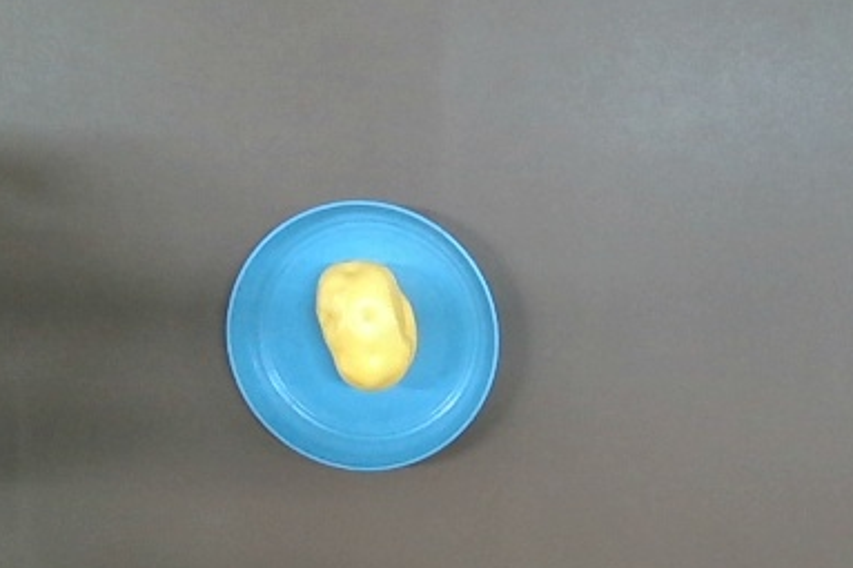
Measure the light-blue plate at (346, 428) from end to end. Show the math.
Physical size: about 19.7 cm
Endpoints: (228, 335), (497, 335)
Size in the image = 497 - 228 = 269 px
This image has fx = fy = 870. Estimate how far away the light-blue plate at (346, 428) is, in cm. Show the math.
Distance = focal length * physical size / size in the image = 870 * 19.7 / 269 = 63.7 cm
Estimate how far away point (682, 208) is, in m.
0.619
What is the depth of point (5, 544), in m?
0.687
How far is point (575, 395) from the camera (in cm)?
64.6
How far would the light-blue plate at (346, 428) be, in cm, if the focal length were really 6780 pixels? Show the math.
Distance = focal length * physical size / size in the image = 6780 * 19.7 / 269 = 496.5 cm
